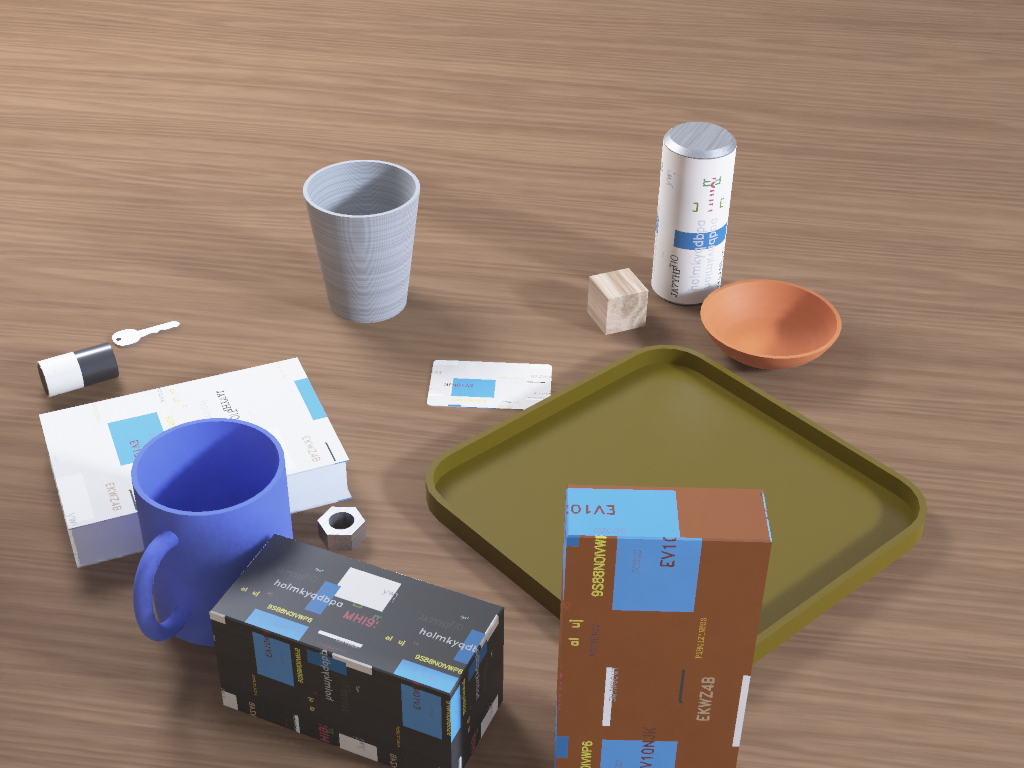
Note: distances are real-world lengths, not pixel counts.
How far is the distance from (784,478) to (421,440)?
24.4cm

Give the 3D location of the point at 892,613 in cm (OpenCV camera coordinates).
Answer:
(22.6, 13.6, 88.1)

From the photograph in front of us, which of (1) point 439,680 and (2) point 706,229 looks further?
(2) point 706,229

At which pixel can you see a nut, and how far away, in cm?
[342, 536], 91.0 cm

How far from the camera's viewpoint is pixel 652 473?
3.203ft

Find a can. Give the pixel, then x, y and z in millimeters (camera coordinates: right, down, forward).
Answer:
[692,212], at (132, -126, 1086)

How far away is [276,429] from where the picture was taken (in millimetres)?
961

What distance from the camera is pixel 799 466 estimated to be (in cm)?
98.4

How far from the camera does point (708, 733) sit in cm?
73.6

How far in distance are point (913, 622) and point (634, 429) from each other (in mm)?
233

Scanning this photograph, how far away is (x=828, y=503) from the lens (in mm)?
955

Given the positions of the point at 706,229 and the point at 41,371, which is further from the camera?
the point at 706,229

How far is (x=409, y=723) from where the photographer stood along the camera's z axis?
757 millimetres

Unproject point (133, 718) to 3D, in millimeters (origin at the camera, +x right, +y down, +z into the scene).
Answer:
(-207, 183, 810)

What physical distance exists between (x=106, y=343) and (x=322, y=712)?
0.381m

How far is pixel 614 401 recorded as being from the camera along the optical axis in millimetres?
1038

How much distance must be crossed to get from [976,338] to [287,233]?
55.0 cm

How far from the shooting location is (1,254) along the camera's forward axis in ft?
3.894
